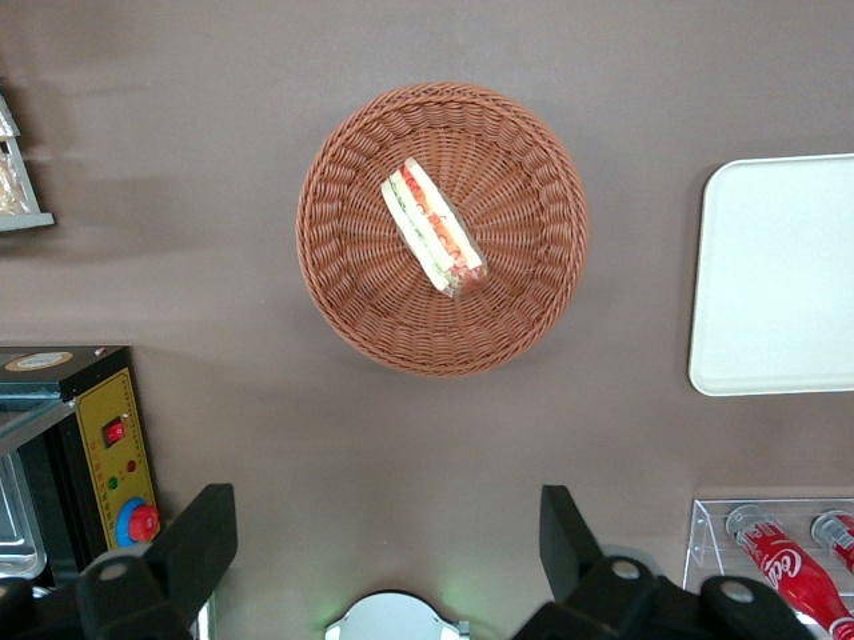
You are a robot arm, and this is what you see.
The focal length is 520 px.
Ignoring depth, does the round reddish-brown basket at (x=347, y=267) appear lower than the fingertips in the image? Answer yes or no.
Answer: No.
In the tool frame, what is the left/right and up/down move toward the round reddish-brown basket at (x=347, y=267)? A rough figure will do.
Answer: You'd move 3 in left and 2 in up.
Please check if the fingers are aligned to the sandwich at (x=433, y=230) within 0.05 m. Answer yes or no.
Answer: No
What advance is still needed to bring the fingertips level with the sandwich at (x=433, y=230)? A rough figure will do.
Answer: 13 in from the fingertips.
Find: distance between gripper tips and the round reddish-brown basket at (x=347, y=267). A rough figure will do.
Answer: 17 in from the fingertips.
